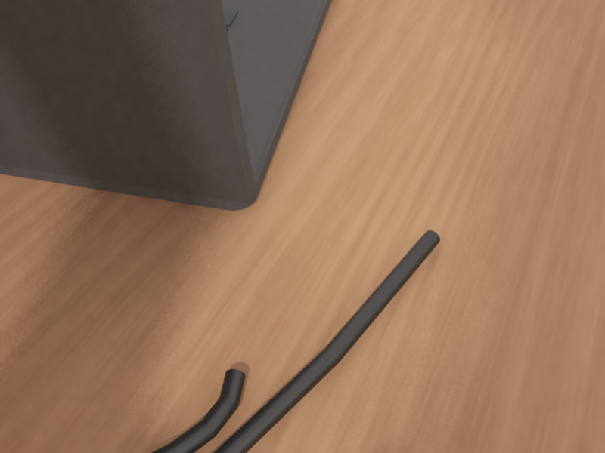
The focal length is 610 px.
**What is the true 3D distance from point (475, 23) to point (137, 429)?
Options: 29.3 cm | 58.5 cm | 41.4 cm | 20.7 cm**
29.3 cm

**Point (35, 286) is less than 40 cm from camera, true?
Options: Yes | No**
Yes

**Determine the distance from point (35, 286) to point (153, 172).
Options: 8.6 cm | 5.8 cm | 3.9 cm | 2.7 cm**
5.8 cm

**How far is point (342, 333) from me, looking through this camera?
Options: 32.4 cm | 19.5 cm**
19.5 cm

**Which of point (118, 143) and point (137, 429) is at the greater distance from the camera?
Options: point (137, 429) | point (118, 143)**
point (118, 143)

**Checking: how far is point (430, 420) from my camera right now?
Options: 39.1 cm | 18.2 cm**
18.2 cm

**What's the camera's distance to point (153, 172)?
Options: 32.2 cm | 22.8 cm | 11.4 cm | 16.1 cm**
22.8 cm

**How far back from the lens is point (475, 23)?
Options: 8.4 cm | 35.5 cm | 4.1 cm | 17.3 cm**
35.5 cm

